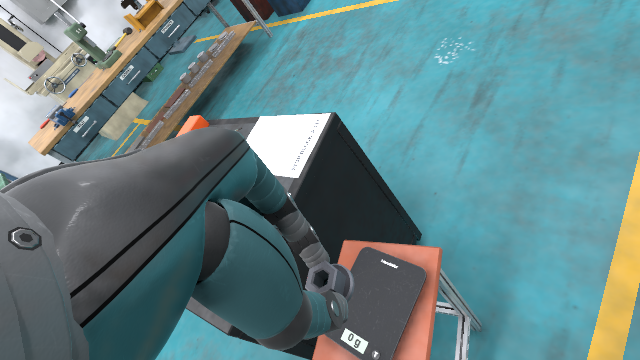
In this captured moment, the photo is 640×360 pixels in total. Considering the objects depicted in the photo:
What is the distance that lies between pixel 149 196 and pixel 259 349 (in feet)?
5.58

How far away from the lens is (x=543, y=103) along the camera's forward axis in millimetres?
1484

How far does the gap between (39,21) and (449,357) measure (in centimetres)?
566.1

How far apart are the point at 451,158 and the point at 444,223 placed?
0.34m

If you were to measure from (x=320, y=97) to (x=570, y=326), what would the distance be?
6.295 feet

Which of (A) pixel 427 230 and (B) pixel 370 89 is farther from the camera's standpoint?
(B) pixel 370 89

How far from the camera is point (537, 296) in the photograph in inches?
43.86

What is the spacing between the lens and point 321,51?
2.79m

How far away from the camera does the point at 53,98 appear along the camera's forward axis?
4.24 m

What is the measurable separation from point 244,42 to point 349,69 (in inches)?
77.32

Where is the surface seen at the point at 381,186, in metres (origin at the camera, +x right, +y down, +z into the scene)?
(0.210, 0.022, 1.129)

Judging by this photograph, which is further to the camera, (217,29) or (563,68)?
(217,29)

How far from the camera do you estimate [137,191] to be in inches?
2.68

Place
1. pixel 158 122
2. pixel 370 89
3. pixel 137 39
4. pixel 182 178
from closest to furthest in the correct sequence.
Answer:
pixel 182 178
pixel 370 89
pixel 137 39
pixel 158 122

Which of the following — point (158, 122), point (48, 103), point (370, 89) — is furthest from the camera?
point (48, 103)

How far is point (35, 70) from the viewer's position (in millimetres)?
3818

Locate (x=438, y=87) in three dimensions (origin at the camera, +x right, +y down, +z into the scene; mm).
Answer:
(670, -523, 1870)

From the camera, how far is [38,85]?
12.458ft

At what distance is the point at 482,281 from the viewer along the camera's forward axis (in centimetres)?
122.4

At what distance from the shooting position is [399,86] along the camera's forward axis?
2.04 m

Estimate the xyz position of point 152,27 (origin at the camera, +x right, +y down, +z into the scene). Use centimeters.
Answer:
(-135.2, -123.1, 267.0)

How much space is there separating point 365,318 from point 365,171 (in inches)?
18.77

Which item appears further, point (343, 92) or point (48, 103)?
point (48, 103)
